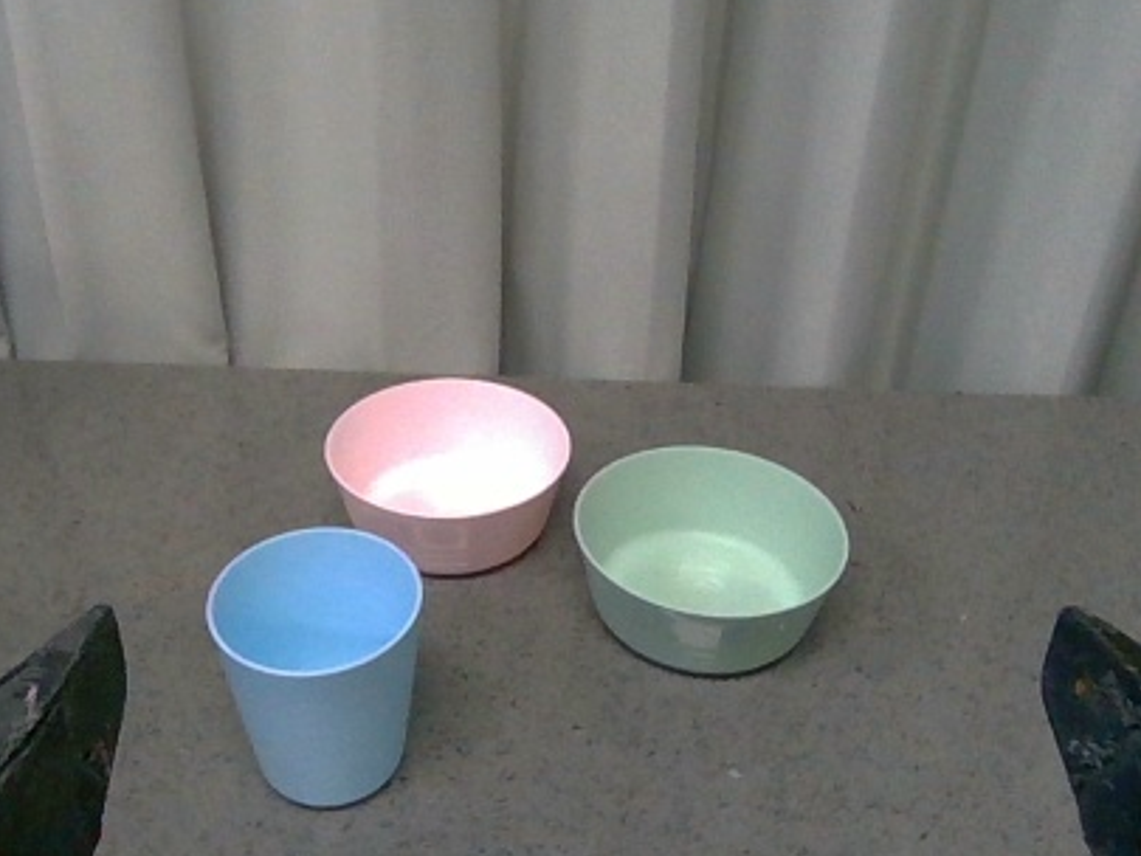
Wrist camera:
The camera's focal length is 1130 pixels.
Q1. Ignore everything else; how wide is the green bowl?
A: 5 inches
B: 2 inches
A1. A

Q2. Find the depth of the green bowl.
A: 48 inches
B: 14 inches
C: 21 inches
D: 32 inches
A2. C

